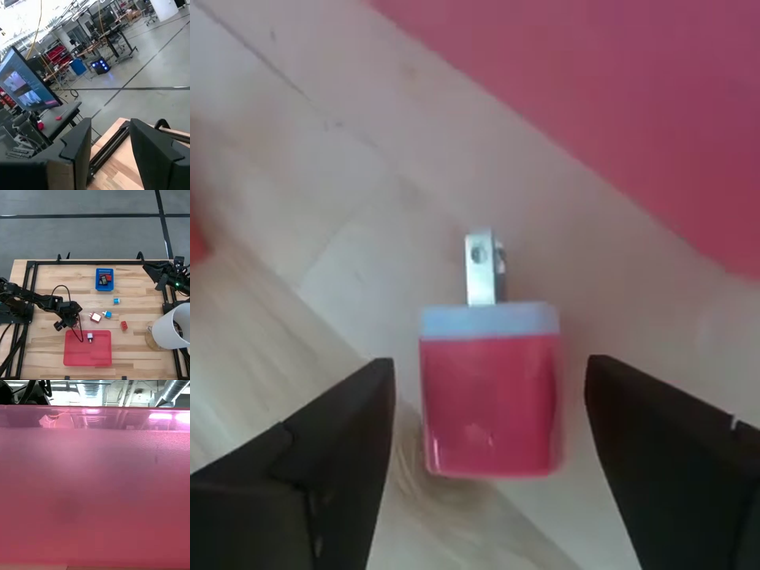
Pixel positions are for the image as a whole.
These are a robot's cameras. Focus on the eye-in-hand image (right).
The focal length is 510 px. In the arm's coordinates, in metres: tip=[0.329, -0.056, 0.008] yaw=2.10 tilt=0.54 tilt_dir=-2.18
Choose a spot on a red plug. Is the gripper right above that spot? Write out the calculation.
Red plug: at (488, 393)
Where the gripper would land: (498, 379)
Gap right in the image ≈ 0.000 m
Gap up in the image ≈ -0.002 m
Image right, in the arm's axes = (cos(yaw), sin(yaw)) = (cos(2.10), sin(2.10)) = (-0.505, 0.863)
Image up, in the arm's axes = (-sin(yaw), cos(yaw)) = (-0.863, -0.505)
Move = gap right * image right + gap up * image up = 0.000 * (-0.505, 0.863) + (-0.002) * (-0.863, -0.505) = (0.002, 0.001) m
Target = tip + move = (0.329, -0.056) + (0.002, 0.001) = (0.331, -0.055) m
Length of the move = sqrt(0.002^2 + 0.001^2) = 0.002 m
Lined up (within 0.02 m)? 0.002 < 0.02, so yes
